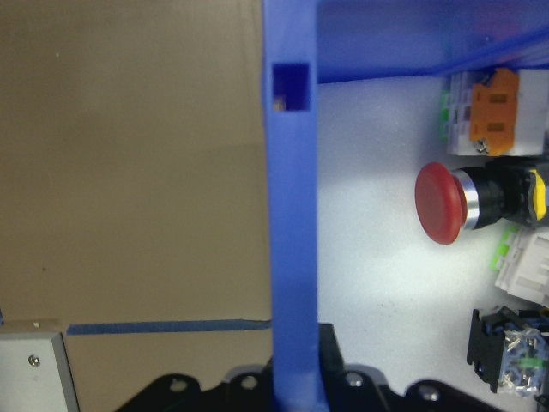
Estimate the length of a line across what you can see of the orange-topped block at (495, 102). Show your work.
Physical size ~ 4.8 cm
Endpoints: (495, 69), (495, 155)
Apparent size = 155 - 69 = 86 px
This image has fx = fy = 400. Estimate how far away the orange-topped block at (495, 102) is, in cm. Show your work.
Distance from the camera = focal length * physical size / apparent size = 400 * 4.8 / 86 = 22.3 cm
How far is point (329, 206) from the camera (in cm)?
27.7
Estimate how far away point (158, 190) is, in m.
0.311
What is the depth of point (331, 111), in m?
0.263
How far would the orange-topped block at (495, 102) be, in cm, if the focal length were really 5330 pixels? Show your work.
Distance from the camera = focal length * physical size / apparent size = 5330 * 4.8 / 86 = 297.5 cm
